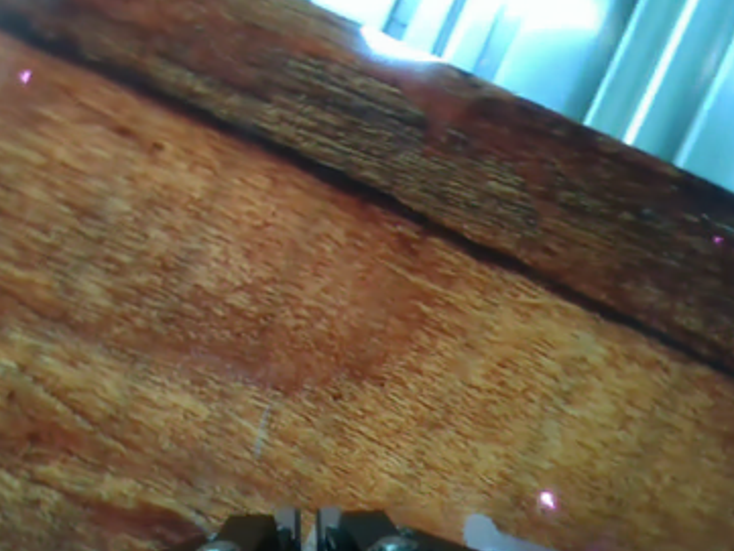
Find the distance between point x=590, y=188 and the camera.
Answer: It's about 14.7 inches away.
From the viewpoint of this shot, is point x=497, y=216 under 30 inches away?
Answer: Yes
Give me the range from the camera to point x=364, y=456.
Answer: Point x=364, y=456 sits about 14.8 inches away.
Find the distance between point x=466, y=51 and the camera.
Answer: About 14.6 inches from the camera.
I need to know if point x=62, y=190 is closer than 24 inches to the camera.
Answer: Yes
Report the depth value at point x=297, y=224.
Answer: About 14.6 inches from the camera.
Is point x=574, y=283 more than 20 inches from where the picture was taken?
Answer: No
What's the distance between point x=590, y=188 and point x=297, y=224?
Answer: It comes to 4.7 inches.
